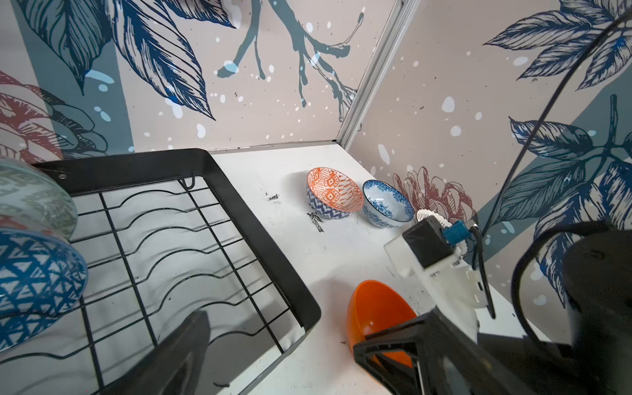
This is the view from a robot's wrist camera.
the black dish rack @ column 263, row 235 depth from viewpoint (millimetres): 277
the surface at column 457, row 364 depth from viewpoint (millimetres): 73
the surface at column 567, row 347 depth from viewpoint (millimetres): 146
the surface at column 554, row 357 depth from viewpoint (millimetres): 138
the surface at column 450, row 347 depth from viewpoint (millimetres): 76
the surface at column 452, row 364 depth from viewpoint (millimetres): 76
